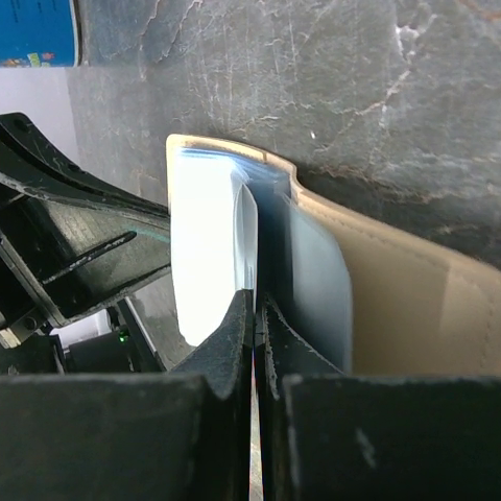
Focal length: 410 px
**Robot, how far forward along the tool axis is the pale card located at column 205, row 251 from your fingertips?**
3.2 cm

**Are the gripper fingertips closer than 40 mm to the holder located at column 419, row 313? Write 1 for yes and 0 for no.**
0

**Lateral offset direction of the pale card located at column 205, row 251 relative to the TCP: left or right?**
left

